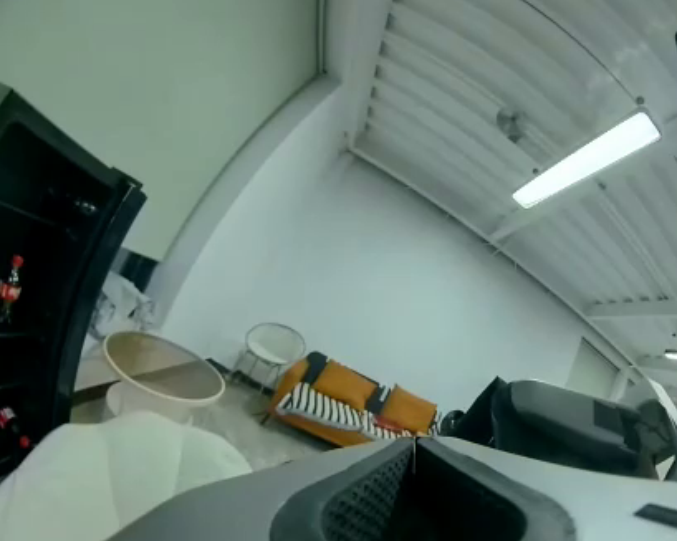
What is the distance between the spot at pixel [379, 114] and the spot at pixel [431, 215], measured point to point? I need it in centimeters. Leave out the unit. 123
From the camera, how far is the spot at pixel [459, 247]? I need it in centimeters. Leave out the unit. 271
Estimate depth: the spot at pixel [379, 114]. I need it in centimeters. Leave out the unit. 240
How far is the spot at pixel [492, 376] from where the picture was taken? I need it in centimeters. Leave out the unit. 234
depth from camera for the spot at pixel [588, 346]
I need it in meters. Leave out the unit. 2.39
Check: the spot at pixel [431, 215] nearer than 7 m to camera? Yes
